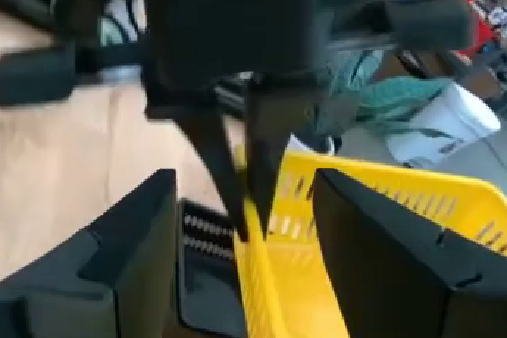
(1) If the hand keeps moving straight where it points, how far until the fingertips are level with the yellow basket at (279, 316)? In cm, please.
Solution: 2.8 cm along the approach axis.
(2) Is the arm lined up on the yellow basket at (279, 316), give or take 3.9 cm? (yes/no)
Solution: No.
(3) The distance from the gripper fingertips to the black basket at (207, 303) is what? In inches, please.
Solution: Estimated at 13.5 in.
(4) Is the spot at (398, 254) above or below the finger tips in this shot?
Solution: The spot at (398, 254) appears below the finger tips in the shot.
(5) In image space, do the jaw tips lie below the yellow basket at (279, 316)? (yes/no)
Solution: No.
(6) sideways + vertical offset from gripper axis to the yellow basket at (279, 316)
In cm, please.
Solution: You'd move 1.7 cm right and 6.5 cm down.
